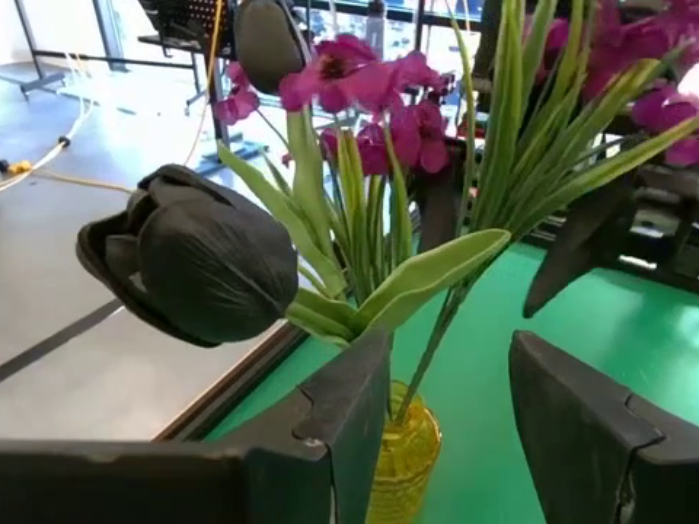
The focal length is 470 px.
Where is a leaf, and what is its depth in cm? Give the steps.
Location: (436, 268)
Opposite edges: (417, 256), (442, 290)
Span in the image = sqrt((442 - 417)^2 + (290 - 256)^2) = 42 px
Physical span ≈ 1.4 cm
Depth = focal length * physical span / span in the image = 470 * 1.4 / 42 = 15.7 cm
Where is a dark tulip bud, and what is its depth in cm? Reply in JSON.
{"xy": [192, 256], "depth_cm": 9.8}
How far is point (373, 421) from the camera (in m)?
0.080
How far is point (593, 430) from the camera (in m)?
0.068
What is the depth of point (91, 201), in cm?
255.1
